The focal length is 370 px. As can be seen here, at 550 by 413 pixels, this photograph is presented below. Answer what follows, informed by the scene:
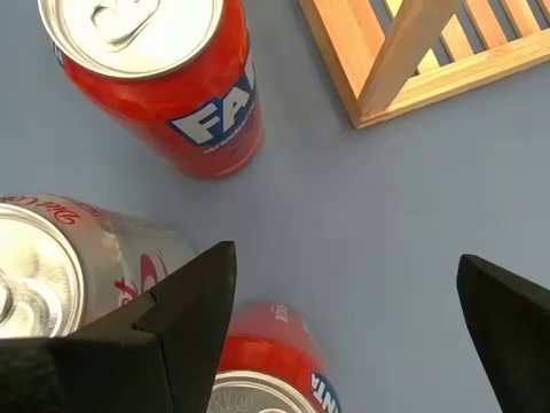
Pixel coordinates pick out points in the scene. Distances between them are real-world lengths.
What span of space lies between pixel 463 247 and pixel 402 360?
0.257 ft

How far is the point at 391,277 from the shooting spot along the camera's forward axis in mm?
218

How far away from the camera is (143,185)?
9.19 inches

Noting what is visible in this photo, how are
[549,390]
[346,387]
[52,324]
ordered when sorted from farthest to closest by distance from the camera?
1. [346,387]
2. [52,324]
3. [549,390]

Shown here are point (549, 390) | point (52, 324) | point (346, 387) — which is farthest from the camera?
point (346, 387)

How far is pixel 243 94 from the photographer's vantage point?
0.151 meters

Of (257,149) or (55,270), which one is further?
(257,149)

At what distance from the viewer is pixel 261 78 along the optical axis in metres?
0.241

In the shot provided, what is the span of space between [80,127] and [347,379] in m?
0.220

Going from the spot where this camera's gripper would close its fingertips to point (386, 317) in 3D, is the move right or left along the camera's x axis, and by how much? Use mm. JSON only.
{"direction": "right", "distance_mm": 43}

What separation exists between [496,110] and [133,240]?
230 millimetres

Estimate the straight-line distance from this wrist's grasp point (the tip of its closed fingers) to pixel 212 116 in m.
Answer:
0.079

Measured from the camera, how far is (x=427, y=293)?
0.216 m

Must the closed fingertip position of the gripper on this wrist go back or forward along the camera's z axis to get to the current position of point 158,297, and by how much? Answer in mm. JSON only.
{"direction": "back", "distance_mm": 36}

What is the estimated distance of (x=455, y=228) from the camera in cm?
22.1

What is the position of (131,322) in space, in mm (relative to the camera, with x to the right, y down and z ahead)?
(-23, 19, 63)

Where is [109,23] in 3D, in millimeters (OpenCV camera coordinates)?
(-50, -56, 119)

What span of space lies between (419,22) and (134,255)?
0.435ft

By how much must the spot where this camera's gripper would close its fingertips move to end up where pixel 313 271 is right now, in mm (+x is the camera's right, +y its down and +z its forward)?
(0, 20, 114)

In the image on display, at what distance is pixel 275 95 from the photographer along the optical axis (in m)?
0.239

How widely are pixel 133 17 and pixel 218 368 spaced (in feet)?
0.355

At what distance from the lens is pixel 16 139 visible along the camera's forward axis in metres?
0.241

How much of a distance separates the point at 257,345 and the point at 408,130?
0.173m

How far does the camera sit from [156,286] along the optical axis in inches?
3.04

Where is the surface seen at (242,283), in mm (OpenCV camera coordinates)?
(-18, 46, 223)

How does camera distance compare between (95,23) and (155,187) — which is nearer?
(95,23)
